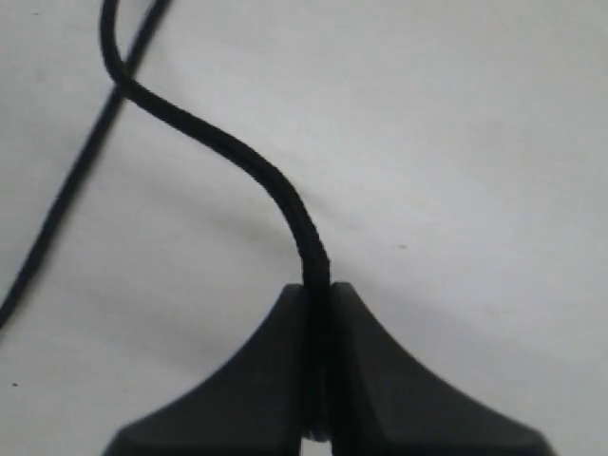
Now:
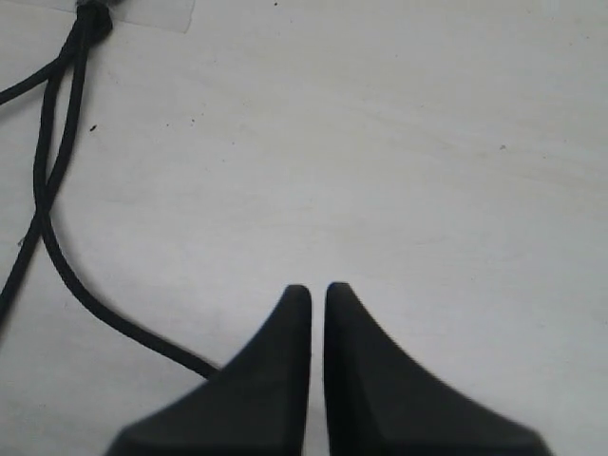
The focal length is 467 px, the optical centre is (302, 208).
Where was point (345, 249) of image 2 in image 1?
[471, 155]
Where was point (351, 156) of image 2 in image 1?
[505, 46]
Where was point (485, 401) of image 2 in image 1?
[568, 330]
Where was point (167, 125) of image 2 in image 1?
out of view
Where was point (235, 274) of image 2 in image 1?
[350, 158]
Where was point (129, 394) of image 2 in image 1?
[230, 257]
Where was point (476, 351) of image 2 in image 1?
[574, 284]
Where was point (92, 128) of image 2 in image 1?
out of view
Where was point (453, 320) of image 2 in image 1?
[562, 250]
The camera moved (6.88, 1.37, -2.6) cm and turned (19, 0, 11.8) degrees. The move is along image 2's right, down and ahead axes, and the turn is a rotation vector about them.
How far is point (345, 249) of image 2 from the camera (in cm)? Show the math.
In image 1: (471, 155)
Lens distortion: small
With the camera's turn undone = (471, 155) rotated by (-19, 0, -11.8) degrees = (473, 276)
Disparity in x = 473 - 345 = 128 px
Pixels from centre = 473 - 302 = 171 px
Depth = (focal length * move right - pixels from centre * move ahead) / disparity = (467 * 6.88 - 171 * (-2.6)) / 128 = (3212.96 - (-444.6)) / 128 = 3657.56 / 128 = 28.6 cm
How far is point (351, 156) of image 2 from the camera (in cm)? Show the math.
In image 1: (505, 46)
Lens distortion: small
With the camera's turn undone = (505, 46) rotated by (-19, 0, -11.8) degrees = (472, 171)
Disparity in x = 472 - 351 = 121 px
Pixels from centre = 472 - 302 = 170 px
Depth = (focal length * move right - pixels from centre * move ahead) / disparity = (467 * 6.88 - 170 * (-2.6)) / 121 = (3212.96 - (-442)) / 121 = 3654.96 / 121 = 30.2 cm
